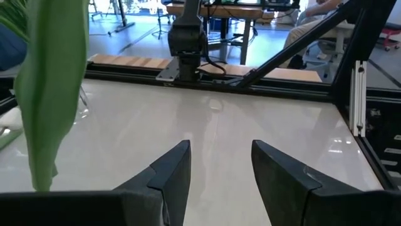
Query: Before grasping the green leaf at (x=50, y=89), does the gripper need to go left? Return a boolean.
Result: True
